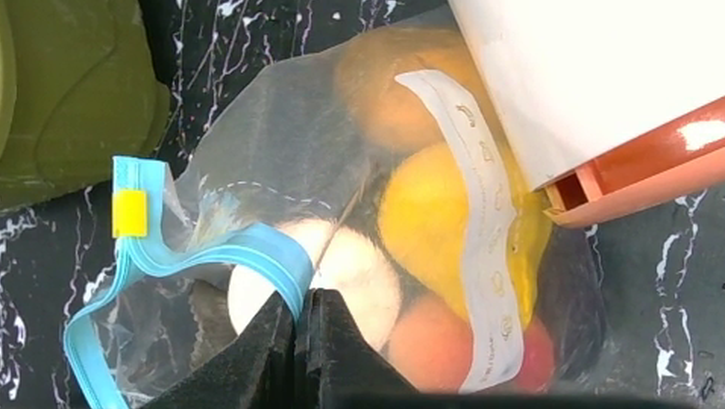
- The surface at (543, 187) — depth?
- I'd say 196 millimeters.
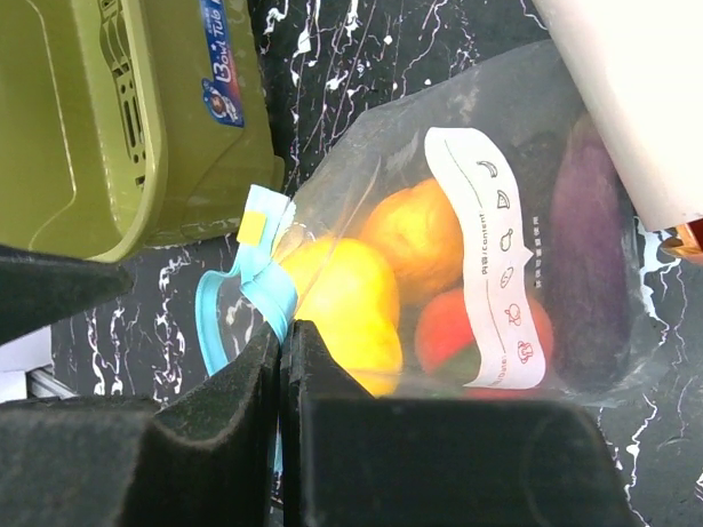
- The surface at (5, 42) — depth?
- I'd say 473 millimeters.
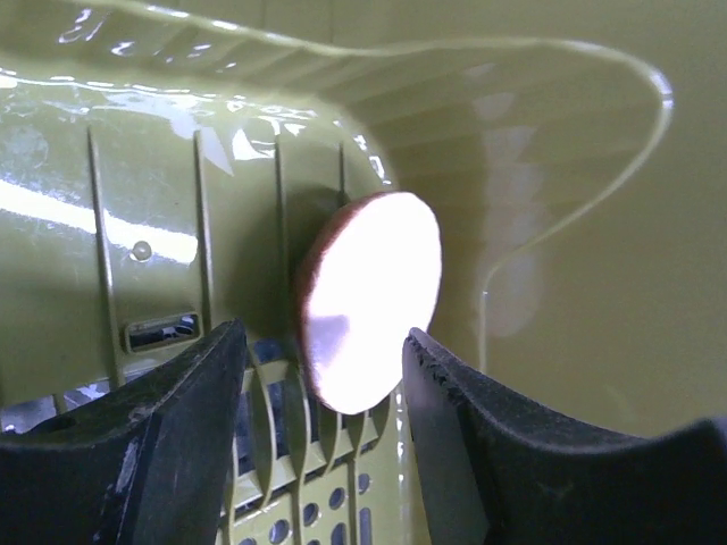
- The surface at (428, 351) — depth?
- I'd say 123 millimeters.
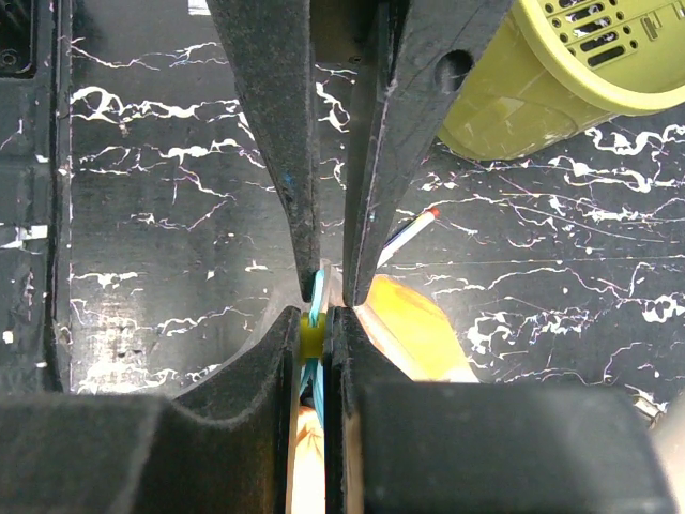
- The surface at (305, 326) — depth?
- I'd say 135 millimeters.
